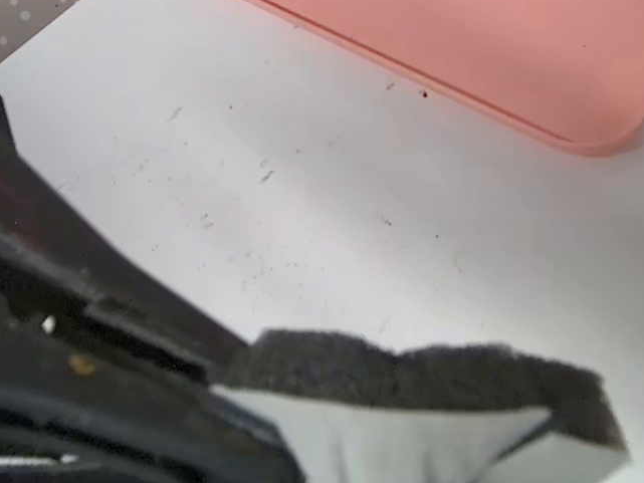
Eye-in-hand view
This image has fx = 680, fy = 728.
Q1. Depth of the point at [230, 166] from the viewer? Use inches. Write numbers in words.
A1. seventeen inches

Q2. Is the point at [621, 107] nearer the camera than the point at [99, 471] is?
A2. no

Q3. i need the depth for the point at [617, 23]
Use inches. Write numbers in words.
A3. fifteen inches

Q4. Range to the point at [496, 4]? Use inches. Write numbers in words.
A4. seventeen inches

